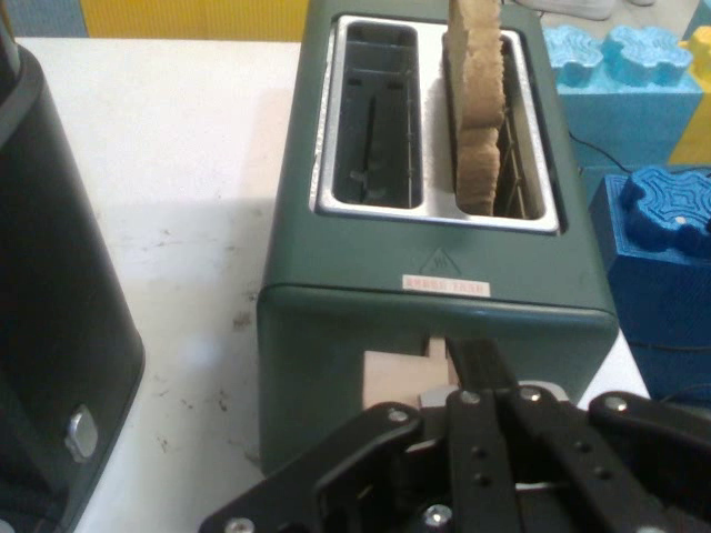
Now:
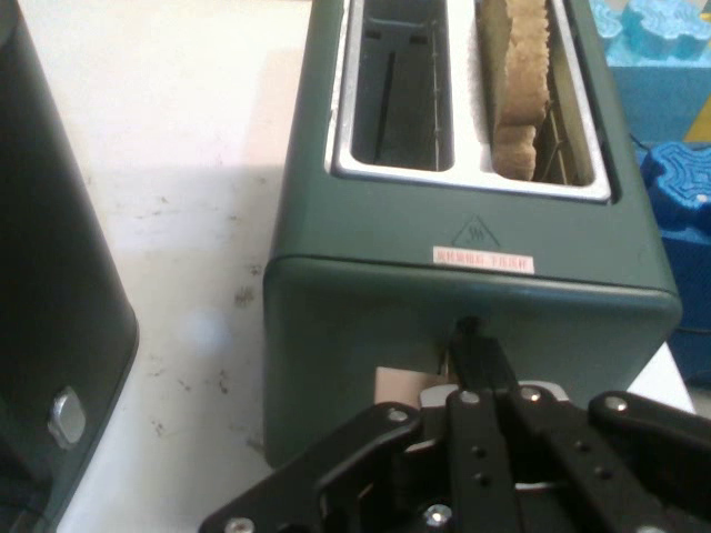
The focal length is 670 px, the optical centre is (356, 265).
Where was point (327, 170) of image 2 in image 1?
[311, 208]
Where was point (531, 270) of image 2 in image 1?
[487, 294]
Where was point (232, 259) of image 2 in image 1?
[230, 286]
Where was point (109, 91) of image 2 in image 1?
[114, 131]
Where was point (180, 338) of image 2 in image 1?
[183, 360]
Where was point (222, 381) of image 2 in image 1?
[222, 400]
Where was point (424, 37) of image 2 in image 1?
[400, 83]
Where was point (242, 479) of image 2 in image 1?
[241, 489]
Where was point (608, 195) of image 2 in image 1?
[556, 227]
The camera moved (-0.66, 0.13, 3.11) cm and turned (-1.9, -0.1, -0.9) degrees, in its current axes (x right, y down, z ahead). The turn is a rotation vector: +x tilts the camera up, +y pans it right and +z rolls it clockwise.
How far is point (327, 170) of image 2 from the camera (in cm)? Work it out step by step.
Match in image 1: (311, 208)
Lens distortion: small
With the camera's turn undone = (311, 208) rotated by (1.9, 0.1, 0.9) degrees = (313, 185)
Parallax in y = 185 - 170 = 15 px
Pixels from centre = 185 - 265 = -80 px
Depth = (focal length × move down - pixels from centre × move ahead) / parallax = (670 × 0.13 - (-80) × 3.11) / 15 = (87.1 - (-248.8)) / 15 = 335.9 / 15 = 22.4 cm
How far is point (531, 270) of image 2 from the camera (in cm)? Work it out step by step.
Match in image 1: (487, 294)
Lens distortion: small
With the camera's turn undone = (487, 294) rotated by (1.9, 0.1, 0.9) degrees = (488, 274)
Parallax in x = 488 - 531 = -43 px
Pixels from centre = 488 - 356 = 132 px
Depth = (focal length × move right - pixels from centre × move ahead) / parallax = (670 × (-0.66) - 132 × 3.11) / (-43) = (-442.2 - 410.52) / (-43) = -852.72 / (-43) = 19.8 cm
